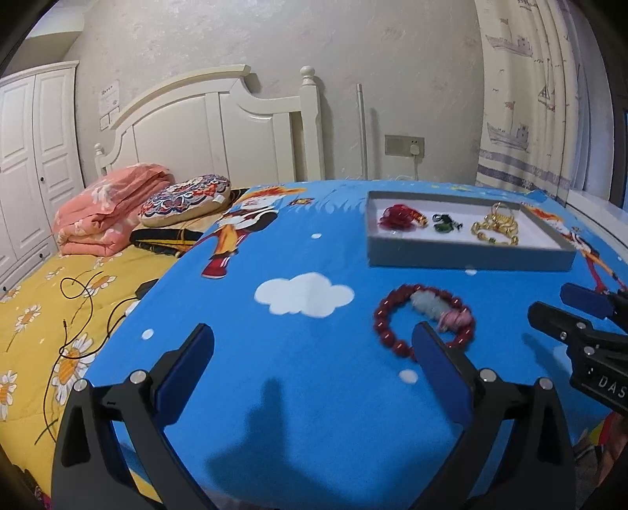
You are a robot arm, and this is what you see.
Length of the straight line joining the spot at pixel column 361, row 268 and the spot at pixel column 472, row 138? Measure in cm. ~102.5 cm
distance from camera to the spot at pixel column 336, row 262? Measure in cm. ~25.3 cm
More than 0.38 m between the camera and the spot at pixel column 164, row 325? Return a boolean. false
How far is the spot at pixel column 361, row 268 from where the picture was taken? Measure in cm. ~24.1 cm
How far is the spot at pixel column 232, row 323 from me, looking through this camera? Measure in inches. ~7.3 in
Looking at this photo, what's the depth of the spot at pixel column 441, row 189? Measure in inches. ~18.4 in
